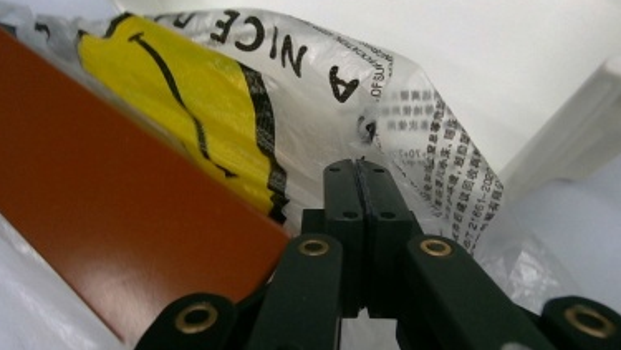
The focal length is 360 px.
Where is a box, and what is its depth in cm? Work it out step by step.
Pixel: (96, 184)
Endpoints: (40, 254), (136, 125)
Apparent size = √((136 - 40)² + (254 - 125)²) = 161 px
Actual size ≈ 5.1 cm
Depth = focal length · actual size / apparent size = 360 · 5.1 / 161 = 11.4 cm
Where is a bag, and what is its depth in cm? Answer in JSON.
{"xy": [303, 70], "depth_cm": 12.7}
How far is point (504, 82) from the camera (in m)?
0.18
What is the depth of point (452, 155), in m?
0.10
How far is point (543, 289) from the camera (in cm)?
12.3
